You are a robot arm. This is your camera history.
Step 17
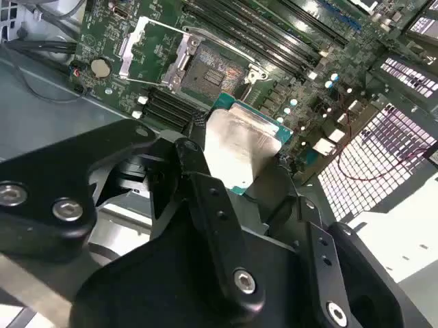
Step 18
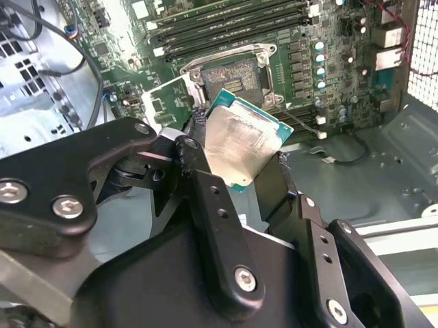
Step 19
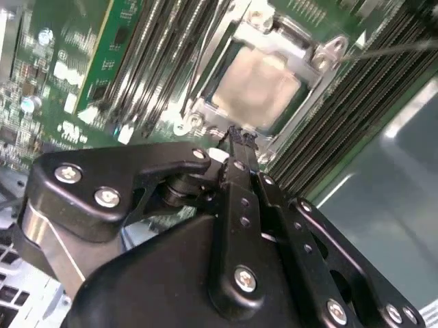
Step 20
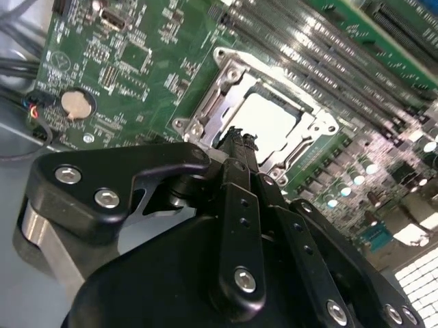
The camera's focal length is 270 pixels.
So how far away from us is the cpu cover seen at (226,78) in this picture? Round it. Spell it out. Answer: Seventeen centimetres
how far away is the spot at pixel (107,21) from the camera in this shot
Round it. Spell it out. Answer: Fifteen centimetres
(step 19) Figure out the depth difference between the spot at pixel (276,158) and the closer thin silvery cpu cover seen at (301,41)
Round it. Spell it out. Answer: Four centimetres
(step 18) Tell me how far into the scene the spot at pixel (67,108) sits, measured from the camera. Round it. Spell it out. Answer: Thirty-three centimetres
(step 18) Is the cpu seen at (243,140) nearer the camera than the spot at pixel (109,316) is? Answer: No
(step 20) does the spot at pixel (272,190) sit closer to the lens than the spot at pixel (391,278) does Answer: Yes
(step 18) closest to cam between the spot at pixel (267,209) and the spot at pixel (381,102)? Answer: The spot at pixel (267,209)
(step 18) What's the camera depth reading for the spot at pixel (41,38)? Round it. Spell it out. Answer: Twenty-eight centimetres
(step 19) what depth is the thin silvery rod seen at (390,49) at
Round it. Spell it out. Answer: Sixteen centimetres
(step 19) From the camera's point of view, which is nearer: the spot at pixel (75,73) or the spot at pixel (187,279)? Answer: The spot at pixel (187,279)
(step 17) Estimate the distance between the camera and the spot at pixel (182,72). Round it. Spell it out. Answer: Twenty-nine centimetres
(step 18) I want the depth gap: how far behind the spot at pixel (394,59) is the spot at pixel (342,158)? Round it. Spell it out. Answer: Five centimetres
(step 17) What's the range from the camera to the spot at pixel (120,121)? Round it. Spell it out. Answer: Ten centimetres
